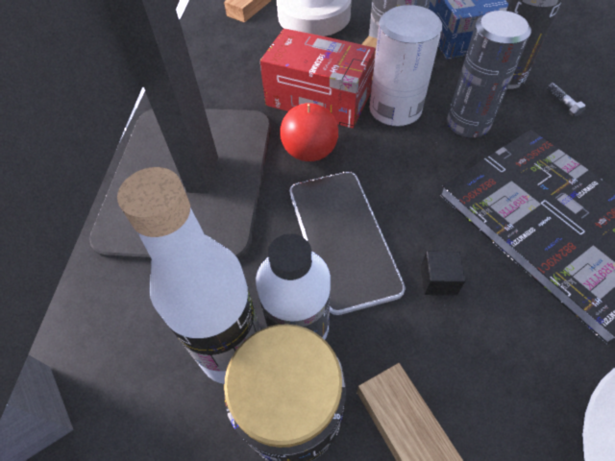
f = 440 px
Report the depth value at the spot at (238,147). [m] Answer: From the look of it, the spot at (238,147) is 0.527 meters from the camera.
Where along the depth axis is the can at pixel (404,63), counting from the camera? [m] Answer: The can at pixel (404,63) has a depth from the camera of 0.474 meters.
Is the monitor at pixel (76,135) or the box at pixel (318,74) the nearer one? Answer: Comparing the monitor at pixel (76,135) with the box at pixel (318,74), the nearer to the camera is the monitor.
